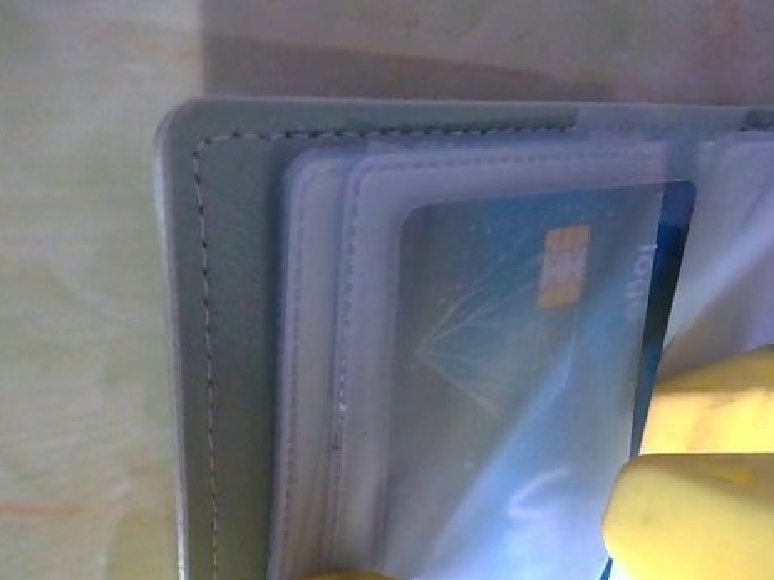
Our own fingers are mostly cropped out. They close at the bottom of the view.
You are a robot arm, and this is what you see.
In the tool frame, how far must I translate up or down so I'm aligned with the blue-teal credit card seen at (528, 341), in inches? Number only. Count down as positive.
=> -1.2
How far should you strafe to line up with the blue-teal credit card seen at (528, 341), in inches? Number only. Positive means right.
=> 1.0
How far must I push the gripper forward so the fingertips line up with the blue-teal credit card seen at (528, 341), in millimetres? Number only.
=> 13
